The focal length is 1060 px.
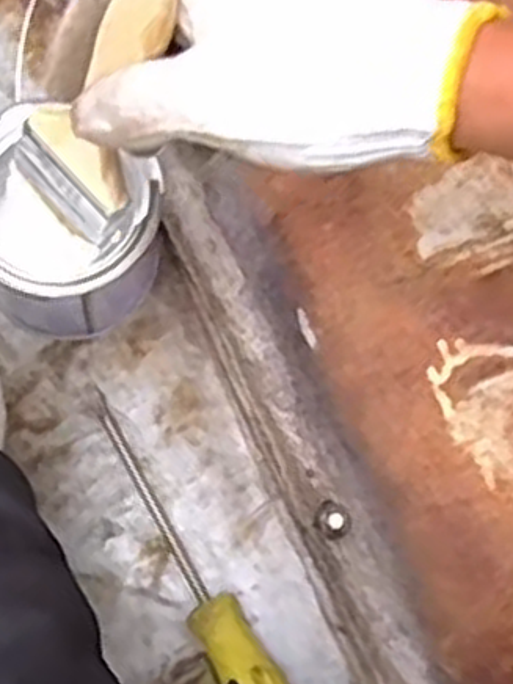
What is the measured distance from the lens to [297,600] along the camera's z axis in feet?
1.677

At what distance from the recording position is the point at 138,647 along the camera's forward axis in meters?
0.497

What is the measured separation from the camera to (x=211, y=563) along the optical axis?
0.512 meters

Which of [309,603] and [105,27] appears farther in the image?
[309,603]

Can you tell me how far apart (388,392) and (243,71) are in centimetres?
18.7

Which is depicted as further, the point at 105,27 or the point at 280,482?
the point at 280,482

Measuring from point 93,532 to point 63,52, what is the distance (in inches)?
9.21

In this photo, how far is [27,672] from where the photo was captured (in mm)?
306

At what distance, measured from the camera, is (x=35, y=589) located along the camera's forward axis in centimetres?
33.4

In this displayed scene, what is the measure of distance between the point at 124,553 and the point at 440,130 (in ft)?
0.870

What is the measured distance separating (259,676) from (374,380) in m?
0.143

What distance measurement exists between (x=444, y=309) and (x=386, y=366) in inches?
1.43

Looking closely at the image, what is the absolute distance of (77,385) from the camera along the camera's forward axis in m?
0.527

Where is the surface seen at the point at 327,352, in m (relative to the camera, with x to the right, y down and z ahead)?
(0.033, 0.005, 0.510)

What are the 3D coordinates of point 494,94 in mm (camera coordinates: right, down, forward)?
(75, -78, 342)

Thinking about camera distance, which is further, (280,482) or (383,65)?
(280,482)

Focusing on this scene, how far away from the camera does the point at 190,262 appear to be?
537mm

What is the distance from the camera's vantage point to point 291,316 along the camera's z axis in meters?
0.519

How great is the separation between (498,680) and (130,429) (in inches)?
8.02

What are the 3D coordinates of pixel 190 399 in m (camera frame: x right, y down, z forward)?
(-0.033, 0.029, 0.530)

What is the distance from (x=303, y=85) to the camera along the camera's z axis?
0.357 metres
